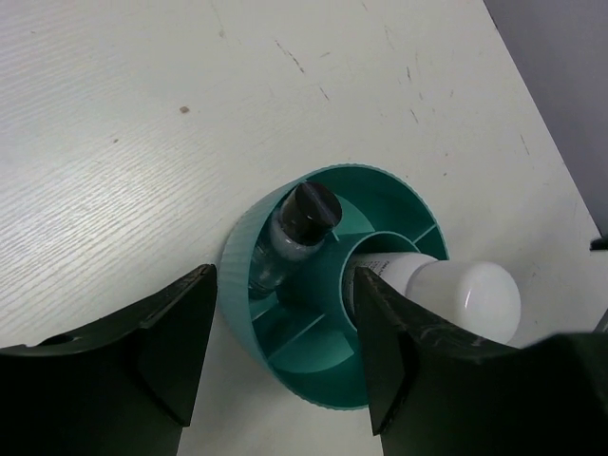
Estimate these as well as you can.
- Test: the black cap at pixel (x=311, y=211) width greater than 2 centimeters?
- yep
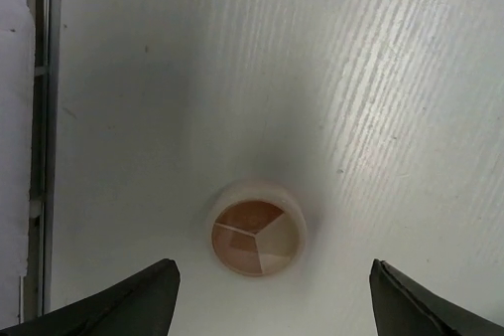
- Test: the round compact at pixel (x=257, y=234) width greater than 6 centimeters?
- nope
